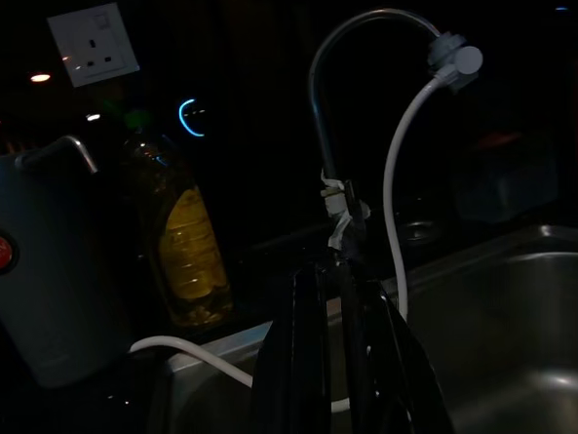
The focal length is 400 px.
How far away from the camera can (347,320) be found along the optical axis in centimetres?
8.3

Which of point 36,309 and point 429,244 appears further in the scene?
point 429,244

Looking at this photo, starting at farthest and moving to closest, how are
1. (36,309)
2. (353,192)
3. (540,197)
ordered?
(540,197), (353,192), (36,309)

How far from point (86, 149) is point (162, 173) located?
137 millimetres

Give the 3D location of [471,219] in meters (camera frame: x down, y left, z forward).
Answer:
(0.004, -0.267, 0.576)

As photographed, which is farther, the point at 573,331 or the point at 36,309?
the point at 573,331

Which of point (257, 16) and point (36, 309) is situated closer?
point (36, 309)

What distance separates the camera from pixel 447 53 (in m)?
0.42

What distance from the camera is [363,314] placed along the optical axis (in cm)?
7.8

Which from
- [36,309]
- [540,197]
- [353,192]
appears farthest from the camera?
[540,197]

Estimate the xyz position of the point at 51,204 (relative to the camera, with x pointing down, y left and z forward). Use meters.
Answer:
(-0.013, 0.238, 0.396)

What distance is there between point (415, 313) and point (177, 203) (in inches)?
12.67

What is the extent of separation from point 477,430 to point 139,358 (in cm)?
42.3

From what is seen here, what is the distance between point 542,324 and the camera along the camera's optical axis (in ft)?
1.66

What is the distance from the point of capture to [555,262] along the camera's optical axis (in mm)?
488

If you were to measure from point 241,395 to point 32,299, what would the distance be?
23.6cm

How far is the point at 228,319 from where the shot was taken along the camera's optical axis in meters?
0.48

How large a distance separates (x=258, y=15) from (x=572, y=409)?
0.63 m

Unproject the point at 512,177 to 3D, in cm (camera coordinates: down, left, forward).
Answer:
(-5.5, -30.9, 54.2)

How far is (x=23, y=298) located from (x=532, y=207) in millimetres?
643

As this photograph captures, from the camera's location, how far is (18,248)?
37.9cm

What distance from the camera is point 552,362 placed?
51.2cm

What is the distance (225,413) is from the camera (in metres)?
0.42
